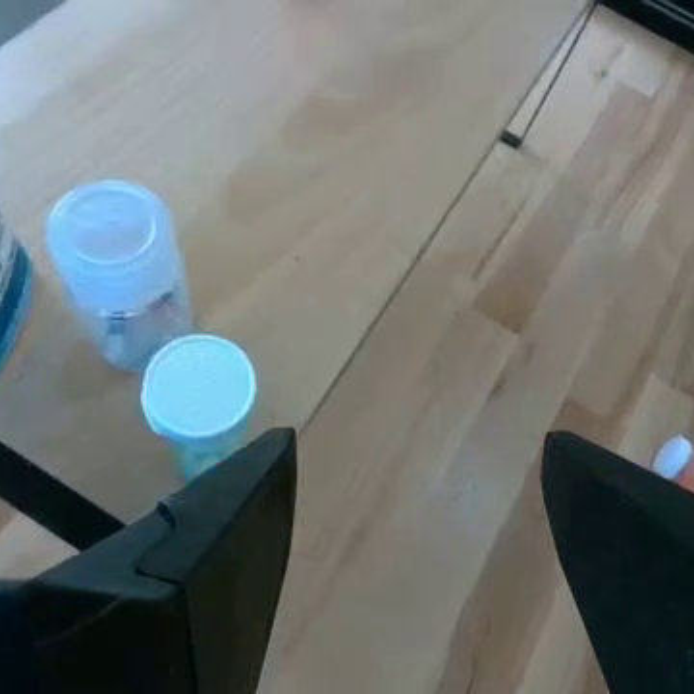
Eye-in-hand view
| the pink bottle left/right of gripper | right |
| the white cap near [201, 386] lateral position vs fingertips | 51 mm to the left |
